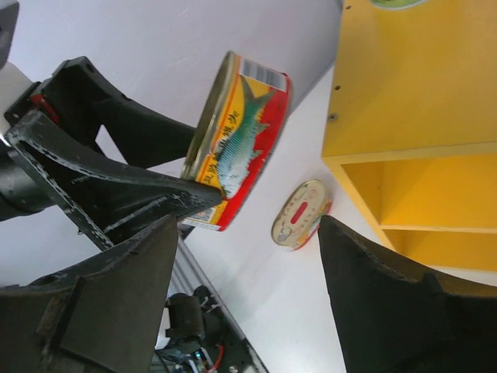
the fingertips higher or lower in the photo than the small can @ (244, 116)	Lower.
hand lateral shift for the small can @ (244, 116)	Left by 0.2cm.
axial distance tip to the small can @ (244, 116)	6.7cm.
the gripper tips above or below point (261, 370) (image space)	Above.
